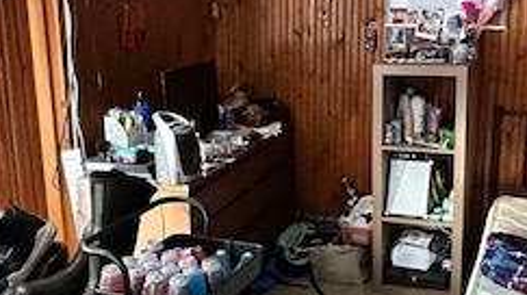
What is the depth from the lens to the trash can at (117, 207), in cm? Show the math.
Opposite edges: (119, 170), (119, 256)
Real size across the view ≈ 27.3 cm
Apparent size = 256 - 170 = 86 px
Focal length ≈ 680 px
Distance from the camera = focal length × real size / apparent size = 680 × 27.3 / 86 = 215.9 cm
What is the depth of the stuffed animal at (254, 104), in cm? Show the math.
Opposite edges: (222, 108), (288, 109)
Real size across the view ≈ 39.1 cm
Apparent size = √((288 - 222)² + (109 - 108)²) = 66 px
Distance from the camera = focal length × real size / apparent size = 680 × 39.1 / 66 = 402.8 cm
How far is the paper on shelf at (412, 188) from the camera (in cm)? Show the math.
Opposite edges: (412, 158), (407, 217)
Real size across the view ≈ 30.6 cm
Apparent size = √((412 - 407)² + (217 - 158)²) = 59 px
Distance from the camera = focal length × real size / apparent size = 680 × 30.6 / 59 = 352.7 cm
